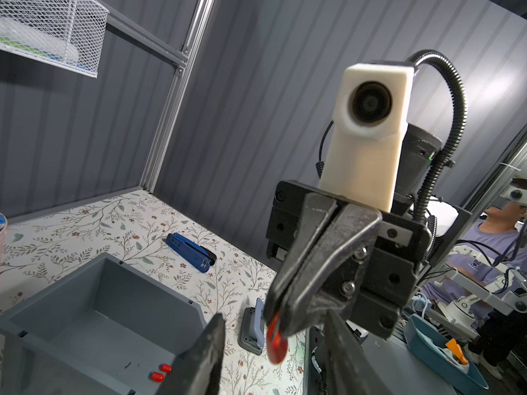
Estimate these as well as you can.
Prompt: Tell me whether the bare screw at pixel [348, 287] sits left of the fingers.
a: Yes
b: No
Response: b

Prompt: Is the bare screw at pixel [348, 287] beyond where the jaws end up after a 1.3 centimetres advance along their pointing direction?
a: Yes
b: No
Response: a

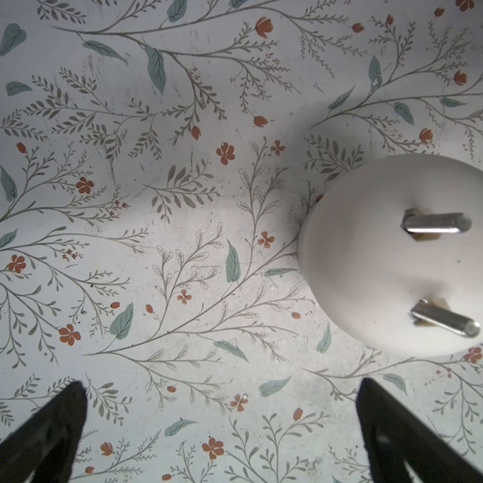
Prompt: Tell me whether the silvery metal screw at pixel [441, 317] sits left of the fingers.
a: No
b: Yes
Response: a

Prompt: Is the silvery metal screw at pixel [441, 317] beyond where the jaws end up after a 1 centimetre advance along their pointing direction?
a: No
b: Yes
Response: b

